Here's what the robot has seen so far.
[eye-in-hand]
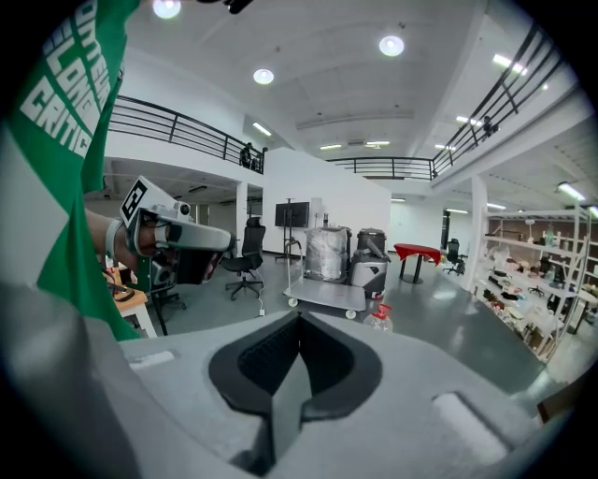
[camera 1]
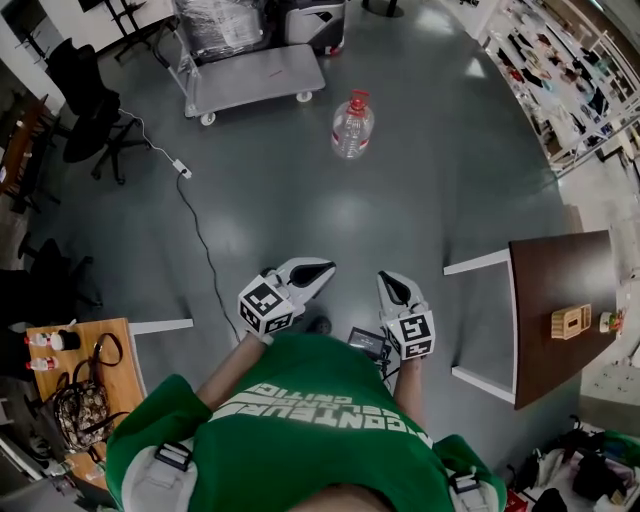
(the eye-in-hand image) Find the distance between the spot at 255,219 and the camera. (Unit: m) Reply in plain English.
Seen from the camera, the spot at 255,219 lies at a depth of 2.25 metres.
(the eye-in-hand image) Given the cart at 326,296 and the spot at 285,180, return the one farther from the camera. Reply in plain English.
Between the cart at 326,296 and the spot at 285,180, the more distant from the lens is the spot at 285,180.
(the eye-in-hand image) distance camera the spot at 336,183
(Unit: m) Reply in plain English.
The distance between the camera and the spot at 336,183 comes out to 3.64 metres.
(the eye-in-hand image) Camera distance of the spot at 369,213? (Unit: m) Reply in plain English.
The spot at 369,213 has a depth from the camera of 3.40 metres.
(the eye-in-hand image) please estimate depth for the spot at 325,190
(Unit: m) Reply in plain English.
Looking through the camera, the spot at 325,190 is about 3.80 metres away.
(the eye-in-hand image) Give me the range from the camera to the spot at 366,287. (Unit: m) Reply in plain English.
The spot at 366,287 lies at roughly 2.07 metres from the camera.
